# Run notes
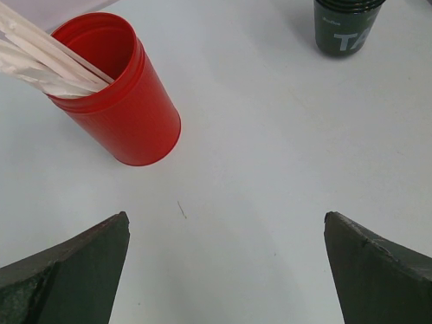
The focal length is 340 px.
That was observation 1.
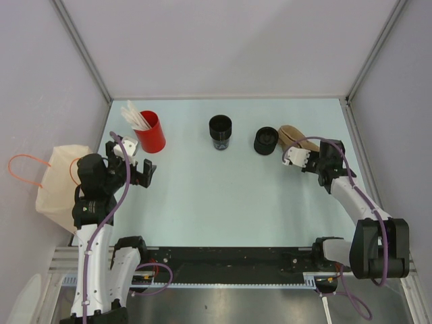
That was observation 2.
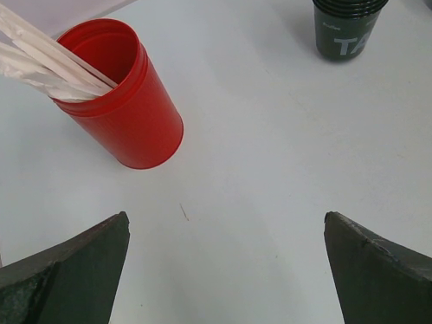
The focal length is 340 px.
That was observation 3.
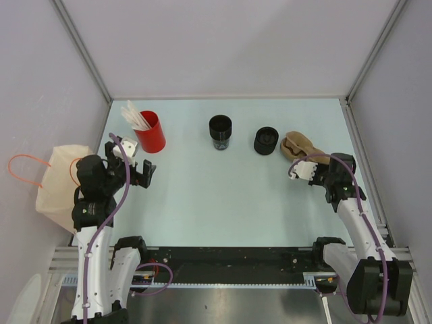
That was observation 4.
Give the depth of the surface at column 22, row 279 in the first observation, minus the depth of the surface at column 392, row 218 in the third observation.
-292 mm

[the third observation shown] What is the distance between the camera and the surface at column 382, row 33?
roughly 475 mm

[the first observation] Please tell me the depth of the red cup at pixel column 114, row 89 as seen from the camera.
roughly 319 mm

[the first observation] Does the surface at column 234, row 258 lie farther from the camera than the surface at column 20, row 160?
no

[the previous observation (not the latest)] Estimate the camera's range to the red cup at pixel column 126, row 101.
roughly 339 mm

